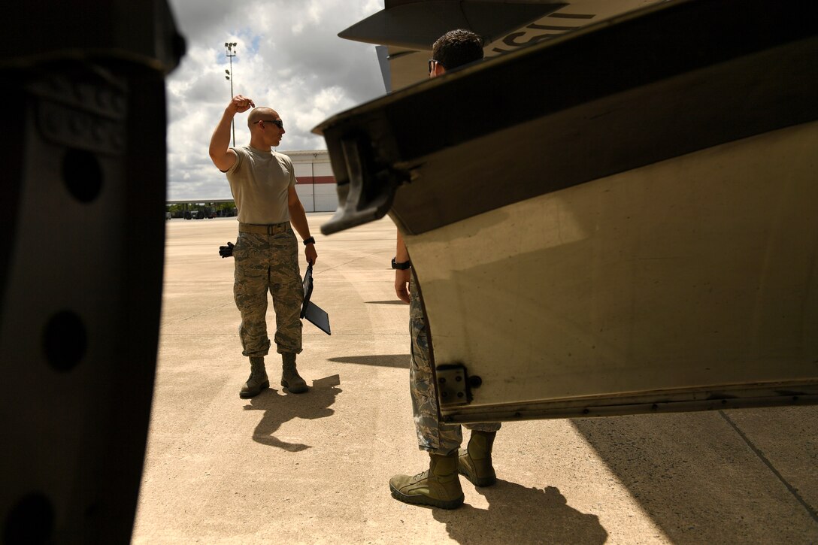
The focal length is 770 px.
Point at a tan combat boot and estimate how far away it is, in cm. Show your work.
Location: (431, 484)
Opposite edges: (392, 492), (458, 478)
Span in pixels = √((458 - 392)² + (492 - 478)²) = 67 px
Actual span ≈ 26.5 cm
Depth = focal length · actual span / span in pixels = 770 · 26.5 / 67 = 304.6 cm
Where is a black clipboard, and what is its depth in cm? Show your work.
Location: (313, 307)
Opposite edges: (307, 266), (327, 334)
Span in pixels = √((327 - 307)² + (334 - 266)²) = 71 px
Actual span ≈ 42.7 cm
Depth = focal length · actual span / span in pixels = 770 · 42.7 / 71 = 463.1 cm
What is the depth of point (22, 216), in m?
1.442
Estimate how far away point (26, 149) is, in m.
1.441
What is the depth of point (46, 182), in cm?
145.6
